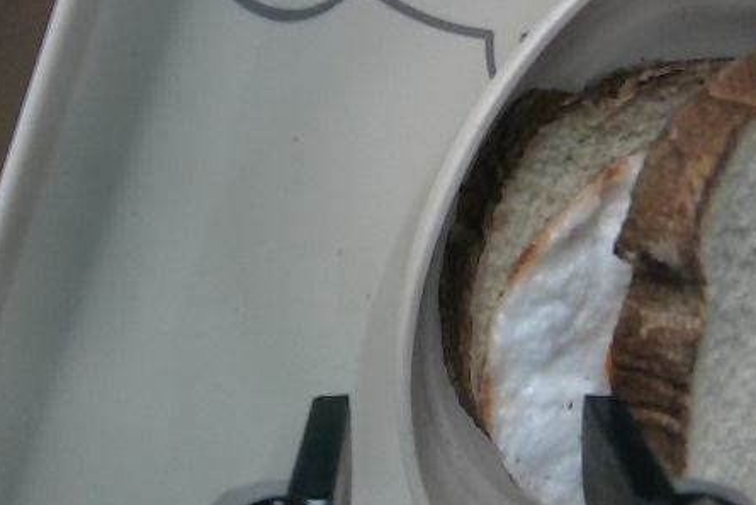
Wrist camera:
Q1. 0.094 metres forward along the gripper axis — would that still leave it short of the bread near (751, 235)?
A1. no

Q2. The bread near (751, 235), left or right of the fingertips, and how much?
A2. 0.076 metres right

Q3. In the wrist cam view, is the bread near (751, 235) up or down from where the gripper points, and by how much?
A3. 0.034 metres up

